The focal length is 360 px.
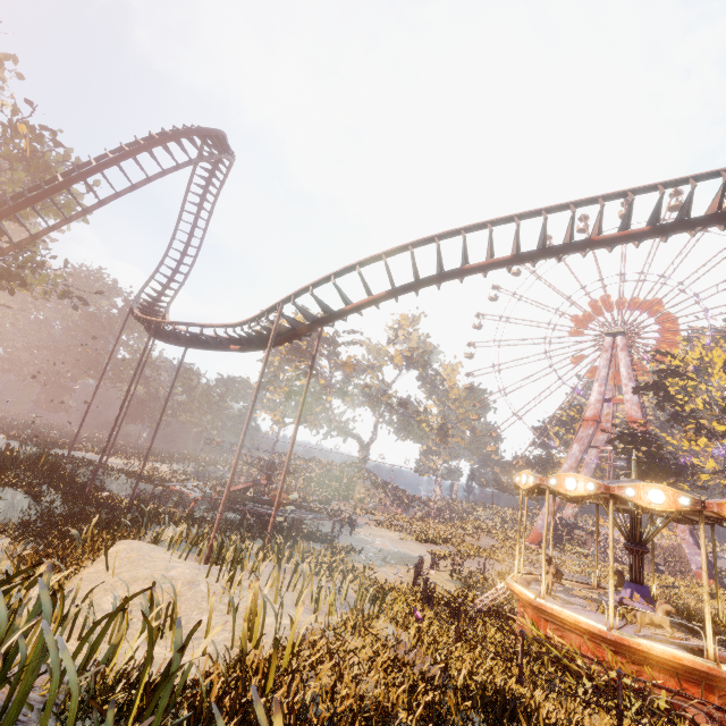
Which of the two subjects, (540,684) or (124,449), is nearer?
(540,684)

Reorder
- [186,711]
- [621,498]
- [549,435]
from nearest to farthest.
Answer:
[186,711]
[621,498]
[549,435]

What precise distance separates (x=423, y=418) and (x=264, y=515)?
119 ft

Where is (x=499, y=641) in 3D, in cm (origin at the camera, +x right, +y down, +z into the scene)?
(435, 886, 1155)

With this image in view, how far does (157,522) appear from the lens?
647 inches

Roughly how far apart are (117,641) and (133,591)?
16.5ft

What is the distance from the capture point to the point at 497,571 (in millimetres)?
21984

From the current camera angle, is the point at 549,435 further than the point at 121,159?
Yes

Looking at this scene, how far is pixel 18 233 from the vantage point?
60.5 m

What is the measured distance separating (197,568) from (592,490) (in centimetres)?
1122

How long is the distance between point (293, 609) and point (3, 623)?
686 centimetres

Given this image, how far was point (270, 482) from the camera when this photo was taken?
26.2 metres

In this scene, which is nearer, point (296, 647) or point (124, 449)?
point (296, 647)

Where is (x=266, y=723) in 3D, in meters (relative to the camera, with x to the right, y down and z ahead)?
(-0.63, 2.33, 2.35)

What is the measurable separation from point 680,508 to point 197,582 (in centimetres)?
1231

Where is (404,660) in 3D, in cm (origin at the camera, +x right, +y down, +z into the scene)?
(76, 548, 668)

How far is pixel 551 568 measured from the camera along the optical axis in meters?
11.9

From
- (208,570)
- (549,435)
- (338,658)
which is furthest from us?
(549,435)

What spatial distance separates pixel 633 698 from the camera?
8.49 m

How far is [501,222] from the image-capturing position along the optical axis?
1251 centimetres

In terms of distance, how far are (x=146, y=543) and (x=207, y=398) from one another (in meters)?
70.7

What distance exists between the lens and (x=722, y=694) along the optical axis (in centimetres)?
834

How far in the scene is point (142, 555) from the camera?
10.8 m
